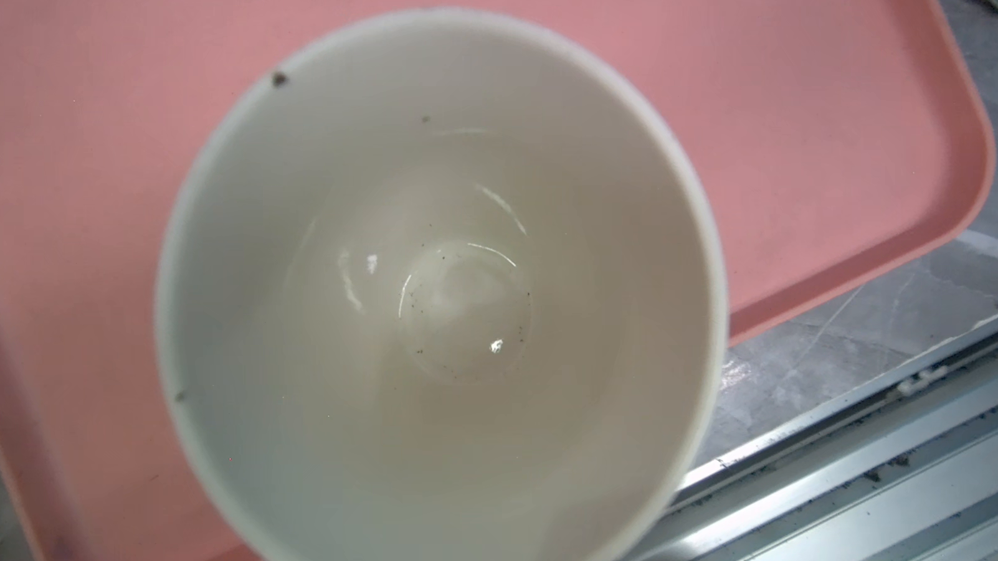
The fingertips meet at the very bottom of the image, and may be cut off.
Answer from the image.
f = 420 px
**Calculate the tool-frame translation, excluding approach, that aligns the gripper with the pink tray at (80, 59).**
0.157 meters left, then 0.097 meters up

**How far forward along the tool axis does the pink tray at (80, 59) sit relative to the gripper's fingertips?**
about 0.130 meters

